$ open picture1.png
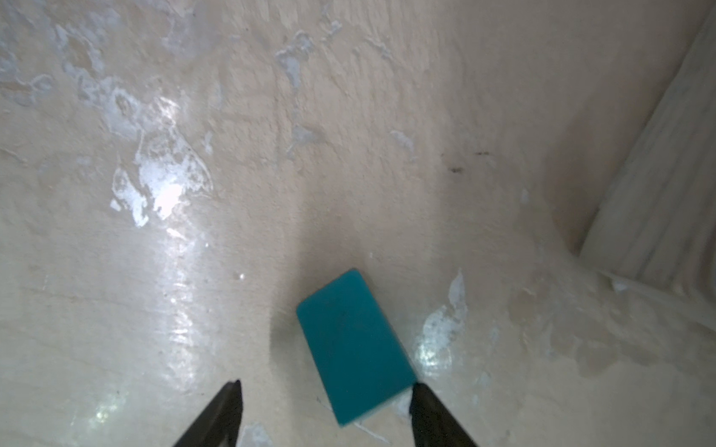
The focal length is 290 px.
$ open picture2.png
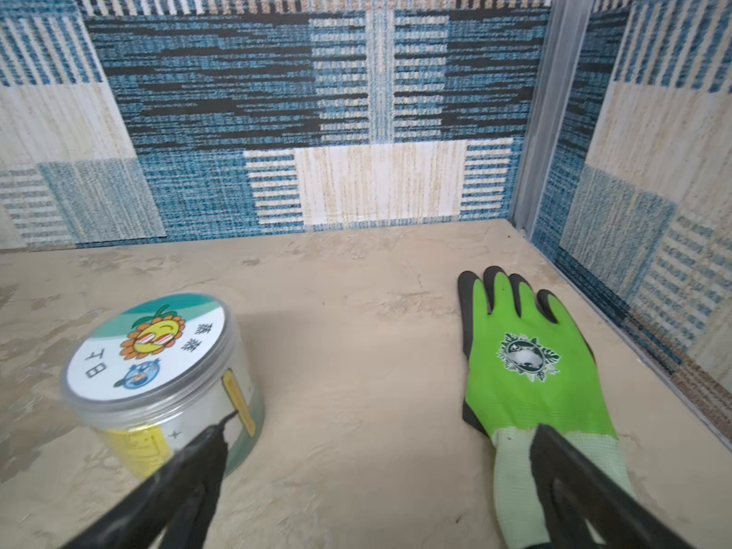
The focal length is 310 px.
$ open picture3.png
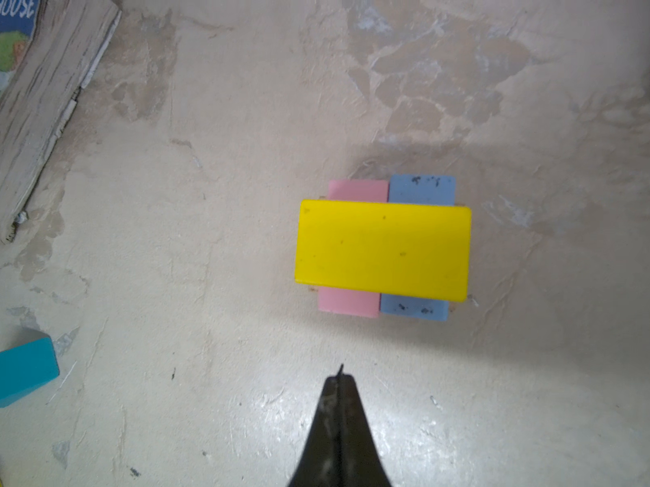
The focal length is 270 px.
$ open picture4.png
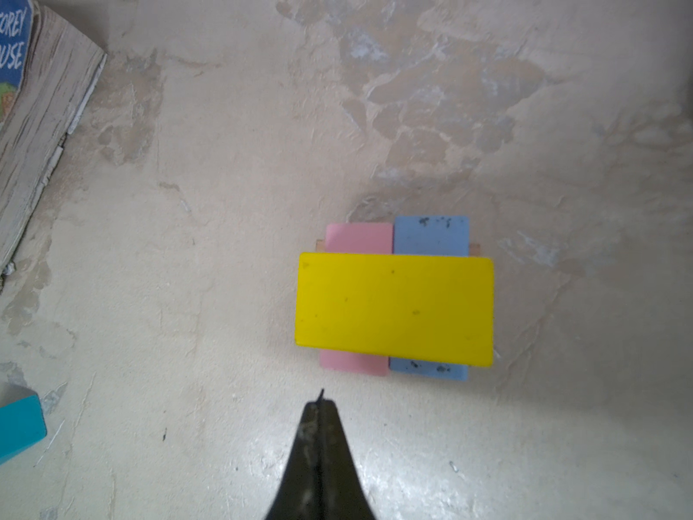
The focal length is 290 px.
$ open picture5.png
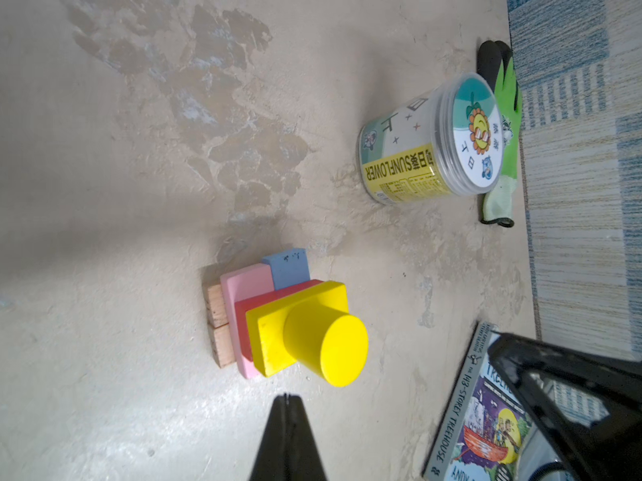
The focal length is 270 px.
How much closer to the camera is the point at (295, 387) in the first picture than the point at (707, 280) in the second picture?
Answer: 0.130 m
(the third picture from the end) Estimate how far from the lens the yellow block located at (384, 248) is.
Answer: about 0.095 m
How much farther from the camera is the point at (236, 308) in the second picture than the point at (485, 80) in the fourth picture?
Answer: 0.182 m
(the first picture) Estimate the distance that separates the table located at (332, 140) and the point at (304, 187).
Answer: about 0.019 m
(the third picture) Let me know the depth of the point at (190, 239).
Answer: about 0.188 m
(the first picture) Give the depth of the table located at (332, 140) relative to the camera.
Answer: about 0.103 m
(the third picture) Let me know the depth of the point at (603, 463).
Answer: about 0.121 m
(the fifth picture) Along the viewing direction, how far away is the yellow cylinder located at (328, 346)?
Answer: about 0.121 m
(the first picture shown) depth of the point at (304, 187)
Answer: about 0.105 m
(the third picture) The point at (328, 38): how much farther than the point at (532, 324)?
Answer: about 0.039 m
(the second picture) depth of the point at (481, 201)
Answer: about 0.503 m
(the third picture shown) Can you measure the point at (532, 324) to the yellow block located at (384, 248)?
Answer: about 0.098 m
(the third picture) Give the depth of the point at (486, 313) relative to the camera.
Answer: about 0.138 m
